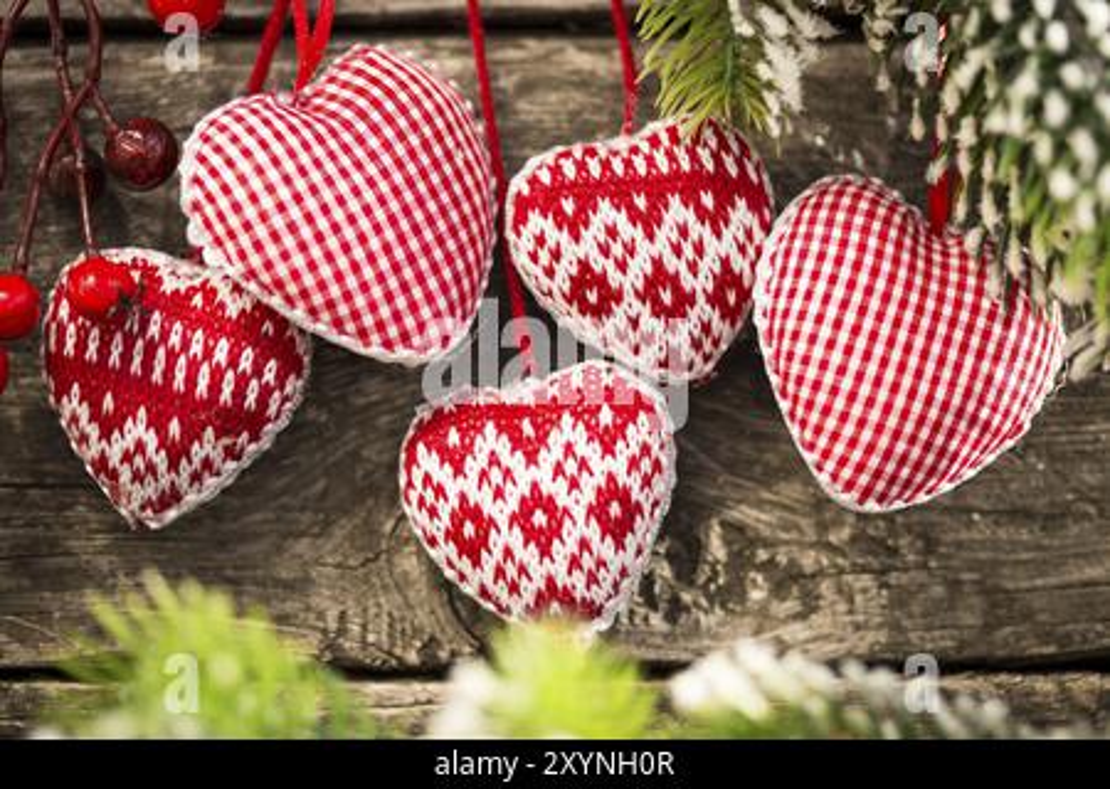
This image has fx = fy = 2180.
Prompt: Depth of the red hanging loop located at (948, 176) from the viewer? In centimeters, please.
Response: 56.6

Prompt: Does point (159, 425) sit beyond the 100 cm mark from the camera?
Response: nope

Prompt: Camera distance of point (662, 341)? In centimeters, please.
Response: 58.3

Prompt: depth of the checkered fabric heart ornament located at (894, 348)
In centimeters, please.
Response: 56.0

